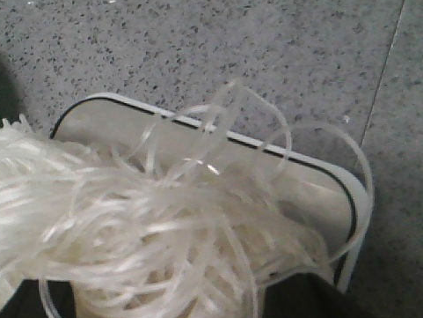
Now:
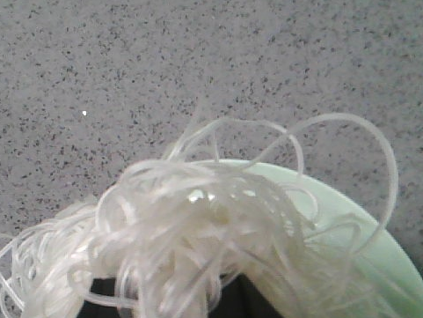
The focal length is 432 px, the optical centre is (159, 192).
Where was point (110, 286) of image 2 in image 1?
on the gripper
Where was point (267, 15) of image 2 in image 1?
out of view
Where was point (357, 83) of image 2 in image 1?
out of view
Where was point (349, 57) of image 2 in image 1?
out of view
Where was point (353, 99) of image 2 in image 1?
out of view
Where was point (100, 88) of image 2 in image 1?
out of view
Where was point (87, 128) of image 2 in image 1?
out of view
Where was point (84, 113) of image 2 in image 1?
out of view
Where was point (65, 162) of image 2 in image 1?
out of view
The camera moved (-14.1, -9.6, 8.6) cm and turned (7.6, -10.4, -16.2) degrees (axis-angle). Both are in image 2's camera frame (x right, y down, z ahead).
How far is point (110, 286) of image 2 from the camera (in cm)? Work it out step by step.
In image 1: it moves with the camera, so can't triangulate
Depth by eye ≈ 10.1 cm
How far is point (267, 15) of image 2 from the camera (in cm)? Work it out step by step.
In image 1: out of view, so can't triangulate
Depth by eye ≈ 28.8 cm
